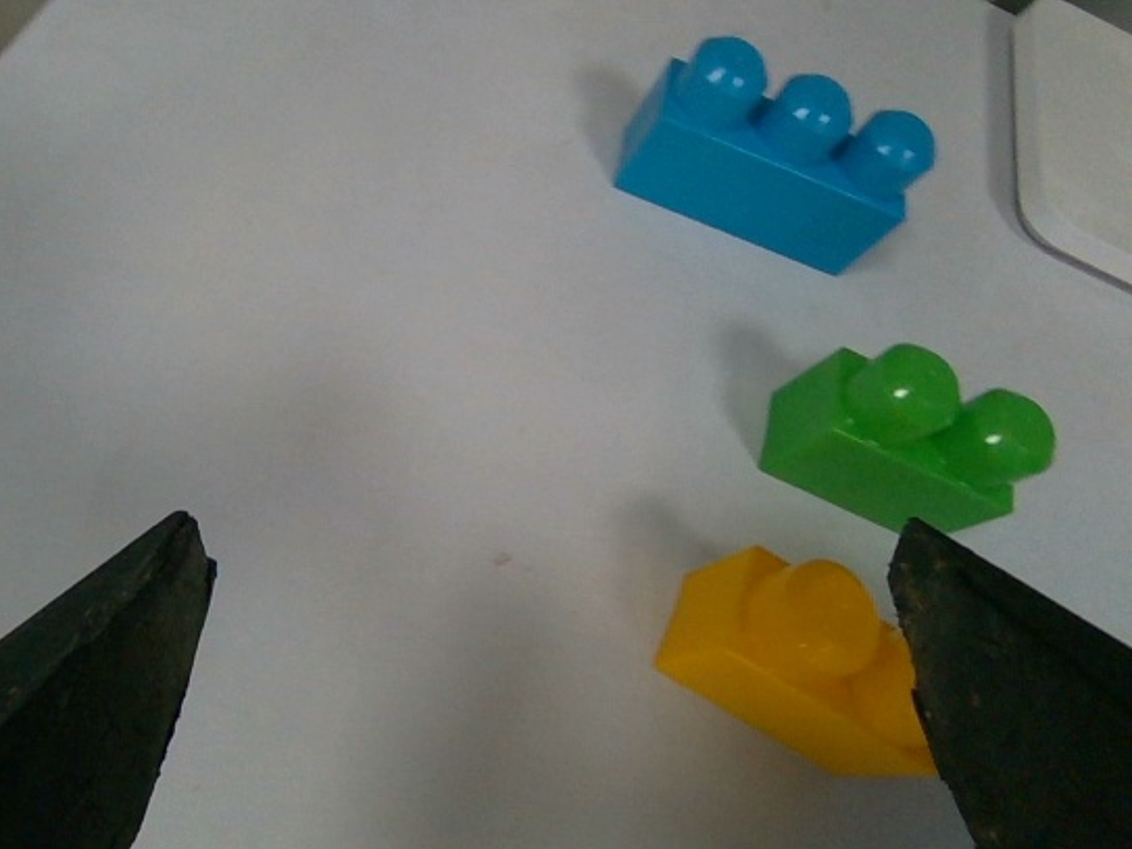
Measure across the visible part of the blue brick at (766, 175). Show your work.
True size ≈ 6.0 cm
Edges: (740, 237), (810, 76)
Apparent size = √((810 - 740)² + (237 - 76)²) = 176 px
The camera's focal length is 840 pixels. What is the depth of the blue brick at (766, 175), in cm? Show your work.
Depth = focal length · true size / apparent size = 840 · 6.0 / 176 = 28.6 cm
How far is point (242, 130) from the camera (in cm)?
27.6
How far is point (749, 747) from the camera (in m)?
0.227
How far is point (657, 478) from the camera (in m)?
0.256
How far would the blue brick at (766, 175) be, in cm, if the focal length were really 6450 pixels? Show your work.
Depth = focal length · true size / apparent size = 6450 · 6.0 / 176 = 219.9 cm
